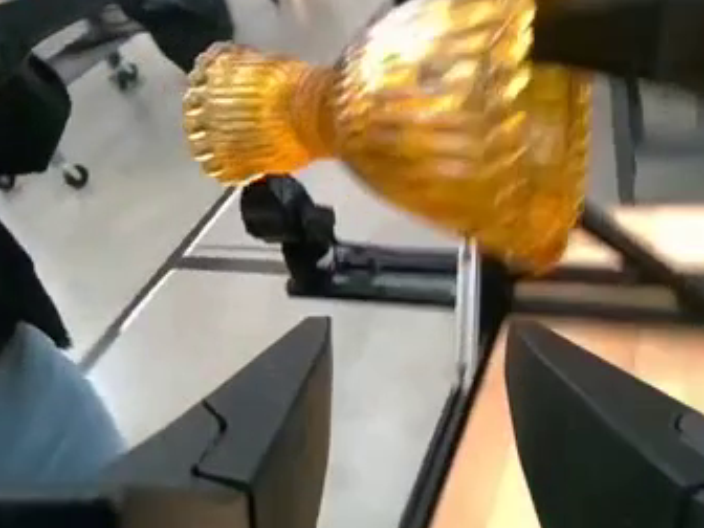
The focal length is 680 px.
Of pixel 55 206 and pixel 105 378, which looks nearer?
pixel 105 378

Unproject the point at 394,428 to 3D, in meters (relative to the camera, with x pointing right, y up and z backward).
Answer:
(0.109, -0.415, -1.742)

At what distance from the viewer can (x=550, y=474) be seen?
0.088m

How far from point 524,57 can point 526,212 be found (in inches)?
1.29

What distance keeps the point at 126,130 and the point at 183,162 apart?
0.747 meters

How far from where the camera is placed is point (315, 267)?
0.868 m

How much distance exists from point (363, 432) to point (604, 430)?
68.72 inches

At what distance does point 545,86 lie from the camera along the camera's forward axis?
153mm

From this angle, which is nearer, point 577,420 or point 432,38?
point 577,420

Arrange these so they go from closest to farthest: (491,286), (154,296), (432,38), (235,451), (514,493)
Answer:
1. (235,451)
2. (432,38)
3. (514,493)
4. (491,286)
5. (154,296)

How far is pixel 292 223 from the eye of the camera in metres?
0.806

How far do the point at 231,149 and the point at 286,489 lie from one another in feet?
0.392

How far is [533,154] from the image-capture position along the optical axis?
0.144m

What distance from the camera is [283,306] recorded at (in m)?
2.274

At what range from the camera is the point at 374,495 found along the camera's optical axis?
63.37 inches

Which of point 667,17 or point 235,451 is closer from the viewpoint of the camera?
point 235,451

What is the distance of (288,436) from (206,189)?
3116mm

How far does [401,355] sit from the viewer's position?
1.933 m

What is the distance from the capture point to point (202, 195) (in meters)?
3.051

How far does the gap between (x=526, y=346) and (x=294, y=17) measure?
4680 millimetres

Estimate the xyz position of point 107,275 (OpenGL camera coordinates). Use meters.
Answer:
(-0.993, -0.045, -2.787)

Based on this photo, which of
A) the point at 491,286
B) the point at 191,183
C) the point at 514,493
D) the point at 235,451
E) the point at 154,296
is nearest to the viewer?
the point at 235,451

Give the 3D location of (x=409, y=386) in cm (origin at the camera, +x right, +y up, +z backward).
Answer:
(15.5, -32.6, -183.6)
